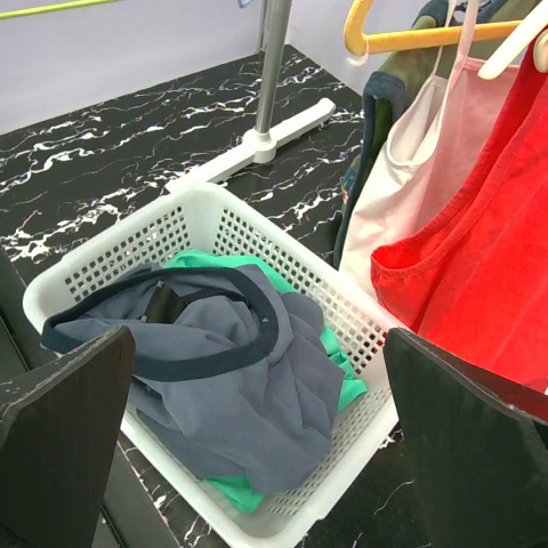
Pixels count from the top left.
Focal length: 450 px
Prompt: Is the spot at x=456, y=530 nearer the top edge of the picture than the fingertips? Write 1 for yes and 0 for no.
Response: 0.

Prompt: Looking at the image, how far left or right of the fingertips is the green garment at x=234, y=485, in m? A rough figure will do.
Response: Roughly 0.02 m to the left.

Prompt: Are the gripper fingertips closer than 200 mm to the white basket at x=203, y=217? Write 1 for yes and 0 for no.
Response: 0

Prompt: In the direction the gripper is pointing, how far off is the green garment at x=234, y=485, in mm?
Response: Around 36 mm to go.

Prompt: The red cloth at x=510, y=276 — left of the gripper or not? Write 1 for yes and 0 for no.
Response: 0

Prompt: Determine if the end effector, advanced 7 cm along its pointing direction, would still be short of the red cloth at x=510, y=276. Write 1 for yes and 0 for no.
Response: 1

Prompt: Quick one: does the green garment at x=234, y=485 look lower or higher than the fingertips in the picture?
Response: The green garment at x=234, y=485 is lower in the picture.

